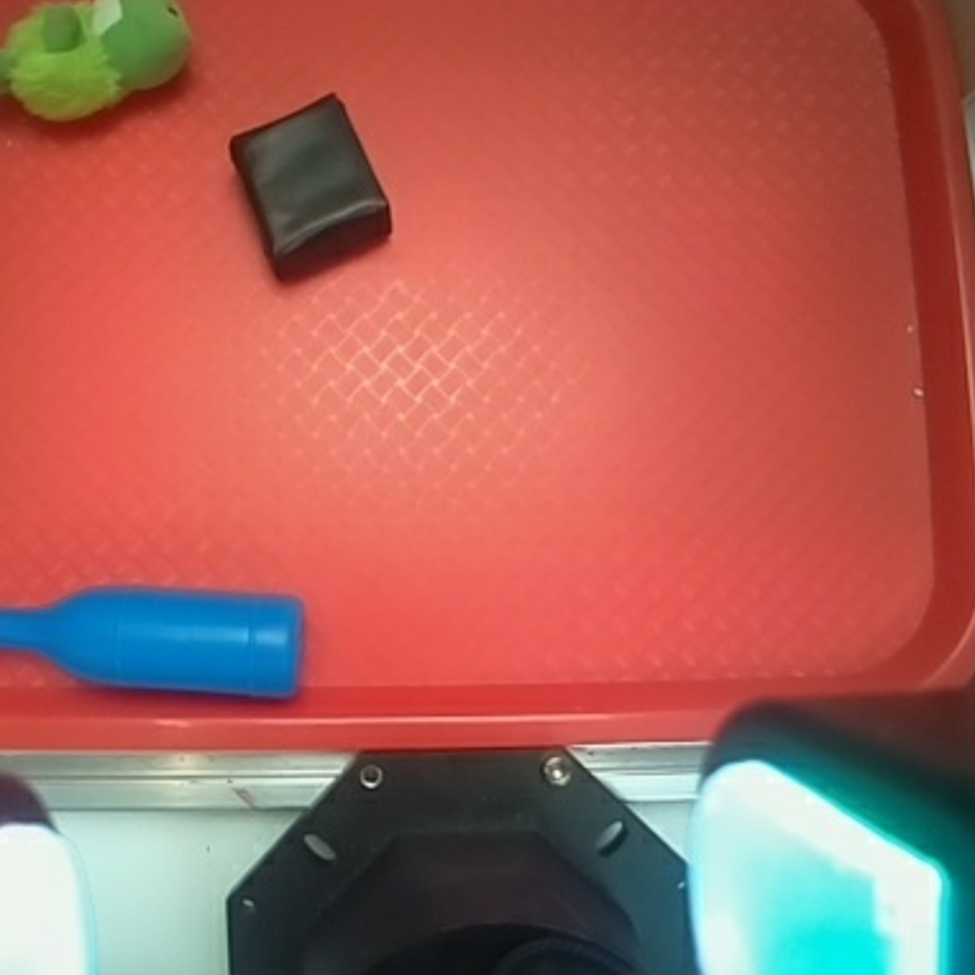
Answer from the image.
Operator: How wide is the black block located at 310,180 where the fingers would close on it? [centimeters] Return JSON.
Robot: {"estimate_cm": 4}
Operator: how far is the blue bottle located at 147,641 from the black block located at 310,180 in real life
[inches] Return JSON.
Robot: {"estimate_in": 7}
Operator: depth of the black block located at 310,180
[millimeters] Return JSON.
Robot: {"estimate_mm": 290}
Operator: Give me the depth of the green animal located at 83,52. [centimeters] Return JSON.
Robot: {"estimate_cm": 29}
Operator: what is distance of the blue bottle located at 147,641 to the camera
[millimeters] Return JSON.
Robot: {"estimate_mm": 274}
